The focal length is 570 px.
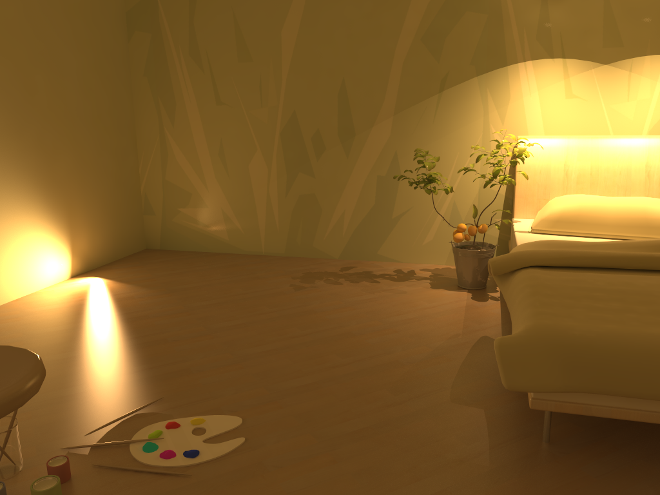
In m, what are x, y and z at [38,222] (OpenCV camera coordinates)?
(-1.79, -0.16, 3.52)

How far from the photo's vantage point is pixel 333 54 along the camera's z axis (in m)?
3.91

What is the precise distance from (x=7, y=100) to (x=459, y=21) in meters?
2.76

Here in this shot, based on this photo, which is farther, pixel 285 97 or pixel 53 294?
pixel 285 97

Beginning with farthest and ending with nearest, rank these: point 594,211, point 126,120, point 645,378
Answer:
1. point 126,120
2. point 594,211
3. point 645,378

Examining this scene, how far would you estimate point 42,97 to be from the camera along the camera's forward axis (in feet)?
11.5

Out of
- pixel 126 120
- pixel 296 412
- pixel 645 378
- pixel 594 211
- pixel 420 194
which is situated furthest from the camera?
pixel 126 120

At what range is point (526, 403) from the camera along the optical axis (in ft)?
6.85

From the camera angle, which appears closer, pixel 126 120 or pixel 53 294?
pixel 53 294

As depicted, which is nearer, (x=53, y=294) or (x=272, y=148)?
(x=53, y=294)

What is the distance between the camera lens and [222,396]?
2172mm

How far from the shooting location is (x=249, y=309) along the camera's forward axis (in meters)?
3.14

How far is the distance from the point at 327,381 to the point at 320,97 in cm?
234

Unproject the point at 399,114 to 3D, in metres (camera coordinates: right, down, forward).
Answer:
(0.47, -0.90, 3.88)

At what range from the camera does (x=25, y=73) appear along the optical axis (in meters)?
3.37

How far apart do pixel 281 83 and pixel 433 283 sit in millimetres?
1772

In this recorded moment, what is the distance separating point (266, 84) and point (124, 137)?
3.83 feet

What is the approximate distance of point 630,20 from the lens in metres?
3.40

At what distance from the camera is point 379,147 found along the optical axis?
396cm

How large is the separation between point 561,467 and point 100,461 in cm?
140

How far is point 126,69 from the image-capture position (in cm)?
429

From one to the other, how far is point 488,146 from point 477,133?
109 mm

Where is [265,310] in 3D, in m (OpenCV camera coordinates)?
(-0.35, 0.35, 3.12)
